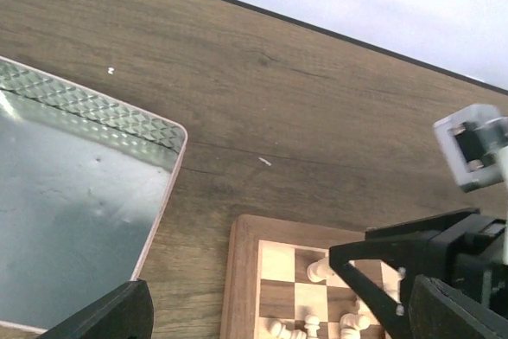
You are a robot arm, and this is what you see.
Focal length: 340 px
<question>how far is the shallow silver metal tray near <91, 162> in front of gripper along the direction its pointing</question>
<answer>About 19.9 centimeters along the axis.</answer>
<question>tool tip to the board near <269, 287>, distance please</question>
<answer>That's about 19.3 centimeters.</answer>
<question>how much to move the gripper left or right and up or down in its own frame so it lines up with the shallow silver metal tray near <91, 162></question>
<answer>Move 16.6 centimeters left and 4.1 centimeters down.</answer>
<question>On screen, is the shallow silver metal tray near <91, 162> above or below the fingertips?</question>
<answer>In the photo, the shallow silver metal tray near <91, 162> is above the fingertips.</answer>
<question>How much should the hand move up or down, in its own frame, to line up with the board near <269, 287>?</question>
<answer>It's 13.0 centimeters down.</answer>
